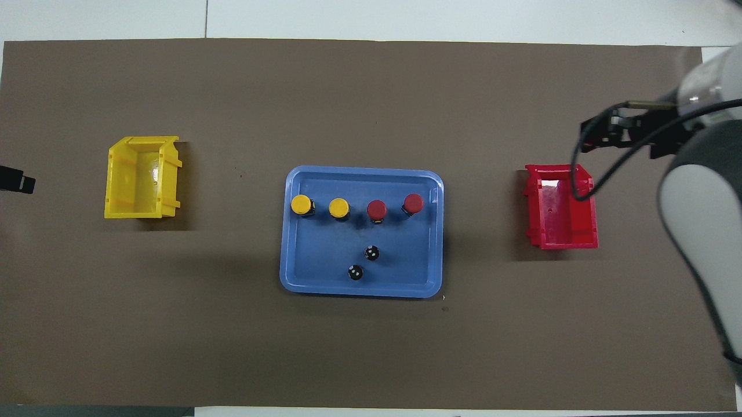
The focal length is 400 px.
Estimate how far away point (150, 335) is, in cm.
81.9
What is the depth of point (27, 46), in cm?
91.3
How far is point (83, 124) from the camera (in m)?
0.883
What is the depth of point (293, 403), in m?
0.814
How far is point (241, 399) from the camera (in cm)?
81.4
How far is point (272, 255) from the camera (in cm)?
84.8
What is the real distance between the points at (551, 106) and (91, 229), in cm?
103.5
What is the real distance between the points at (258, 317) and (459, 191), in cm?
50.4
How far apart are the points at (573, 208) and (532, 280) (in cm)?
17.3
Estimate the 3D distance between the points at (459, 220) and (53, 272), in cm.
87.2
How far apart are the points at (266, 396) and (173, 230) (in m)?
0.398
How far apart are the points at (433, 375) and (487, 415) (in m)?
0.135
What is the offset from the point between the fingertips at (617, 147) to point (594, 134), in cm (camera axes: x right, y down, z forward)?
-7.3, -0.5, -7.5
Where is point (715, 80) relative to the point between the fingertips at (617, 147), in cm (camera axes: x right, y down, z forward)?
-6.7, -1.7, -22.9
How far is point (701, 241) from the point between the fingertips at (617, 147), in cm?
32.1
